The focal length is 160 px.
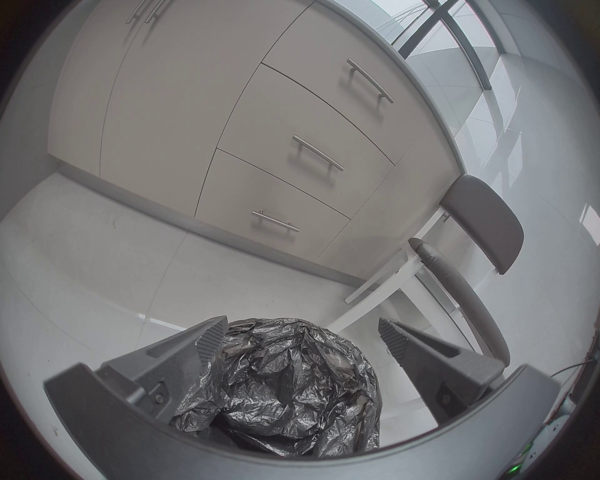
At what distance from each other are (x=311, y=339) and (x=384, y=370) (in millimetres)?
658

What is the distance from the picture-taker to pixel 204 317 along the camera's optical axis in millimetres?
359

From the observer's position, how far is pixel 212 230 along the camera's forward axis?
536mm

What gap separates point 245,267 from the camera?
0.566 metres

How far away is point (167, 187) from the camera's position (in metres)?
0.359

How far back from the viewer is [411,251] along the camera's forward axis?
297mm

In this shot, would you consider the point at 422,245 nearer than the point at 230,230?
Yes

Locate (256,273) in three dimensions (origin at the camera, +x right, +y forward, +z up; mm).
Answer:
(-160, 577, -122)

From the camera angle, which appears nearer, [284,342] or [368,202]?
[284,342]

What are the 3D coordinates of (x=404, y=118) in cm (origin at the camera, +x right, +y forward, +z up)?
(28.6, 32.9, 33.5)

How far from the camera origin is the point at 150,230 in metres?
0.421

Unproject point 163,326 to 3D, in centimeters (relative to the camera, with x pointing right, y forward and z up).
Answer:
(-31.8, 27.8, -20.0)

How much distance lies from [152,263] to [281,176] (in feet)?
1.456

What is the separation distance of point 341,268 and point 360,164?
0.441 meters

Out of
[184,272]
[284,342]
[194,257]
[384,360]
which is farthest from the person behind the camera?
[384,360]

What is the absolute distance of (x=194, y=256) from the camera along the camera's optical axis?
469 mm

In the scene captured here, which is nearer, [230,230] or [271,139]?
[271,139]

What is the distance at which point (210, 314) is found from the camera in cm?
37.5

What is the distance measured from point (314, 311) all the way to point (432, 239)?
651mm

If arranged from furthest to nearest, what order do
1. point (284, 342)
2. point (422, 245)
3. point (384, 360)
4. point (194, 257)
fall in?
point (384, 360)
point (194, 257)
point (422, 245)
point (284, 342)

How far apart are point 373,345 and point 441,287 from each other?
0.553m

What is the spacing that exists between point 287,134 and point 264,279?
1.547 feet

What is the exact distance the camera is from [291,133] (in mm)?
341
